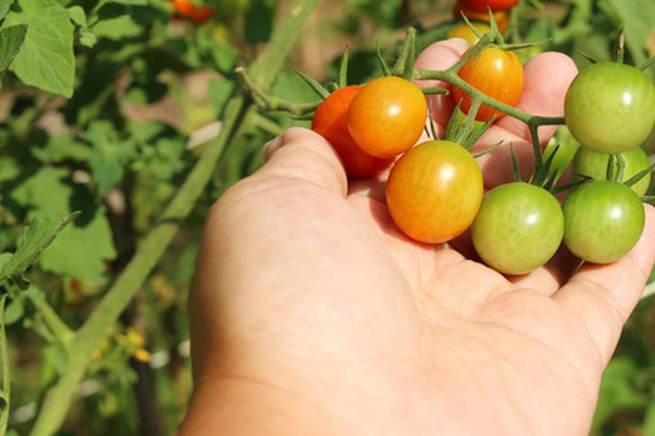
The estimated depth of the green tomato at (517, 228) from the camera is 31 centimeters.
